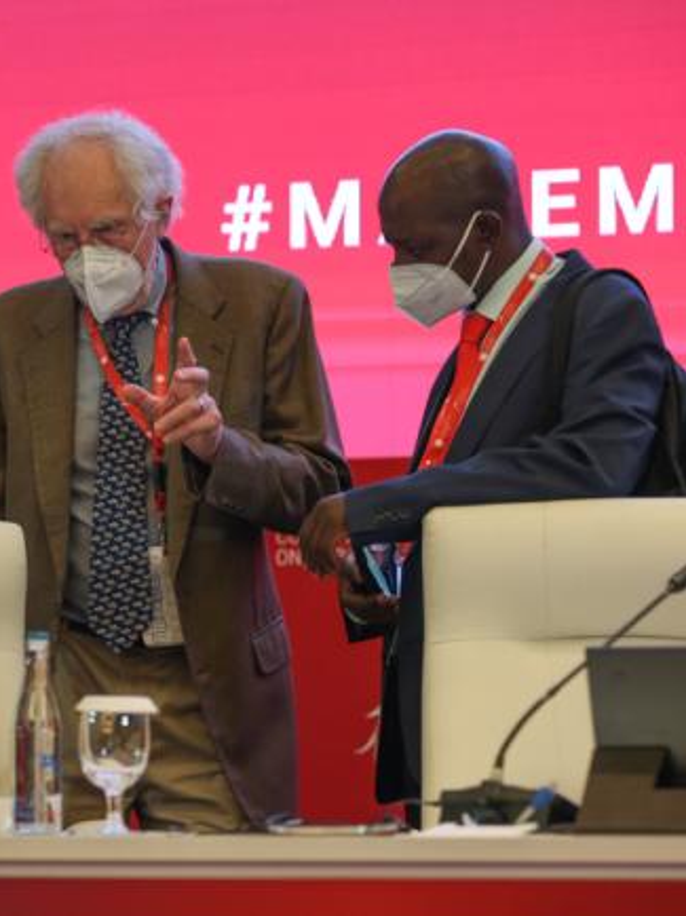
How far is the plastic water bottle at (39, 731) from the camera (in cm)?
487.9
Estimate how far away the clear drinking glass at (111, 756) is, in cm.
472.3
